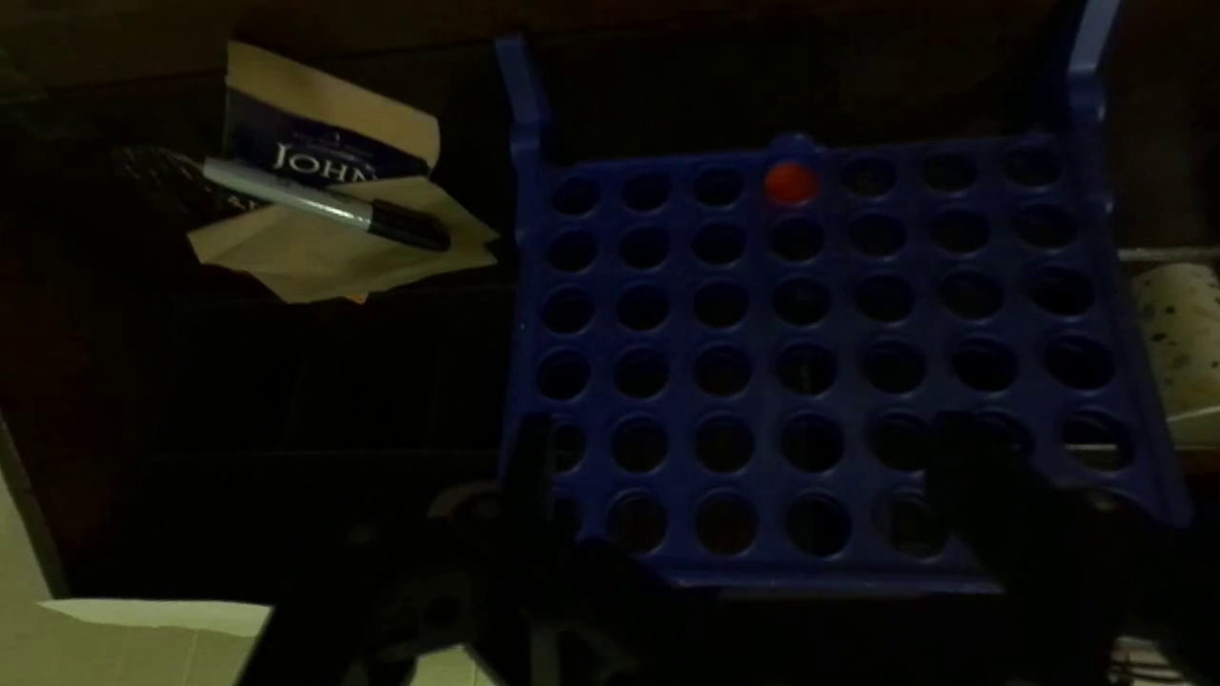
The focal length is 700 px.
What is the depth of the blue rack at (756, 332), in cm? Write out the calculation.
Actual size: about 25.0 cm
Edge pixels: (515, 329), (1124, 290)
Size in the image = sqrt((1124 - 515)^2 + (329 - 290)^2) = 610 px
Distance = focal length * actual size / size in the image = 700 * 25.0 / 610 = 28.7 cm
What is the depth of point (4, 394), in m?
0.454
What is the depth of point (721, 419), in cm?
28.8
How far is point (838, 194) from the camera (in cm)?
31.8
